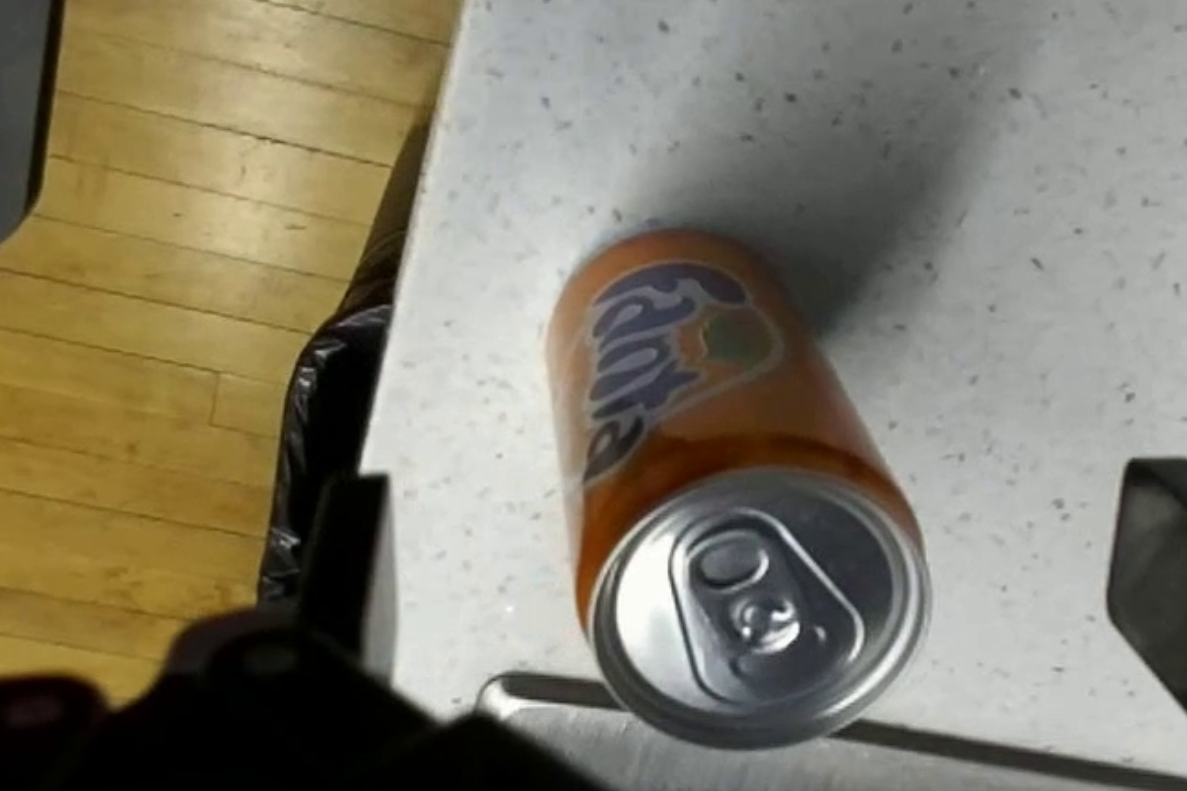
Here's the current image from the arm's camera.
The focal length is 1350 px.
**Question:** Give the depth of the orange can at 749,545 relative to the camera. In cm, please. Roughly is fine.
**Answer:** 22 cm

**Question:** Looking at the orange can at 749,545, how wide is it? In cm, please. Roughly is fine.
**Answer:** 5 cm

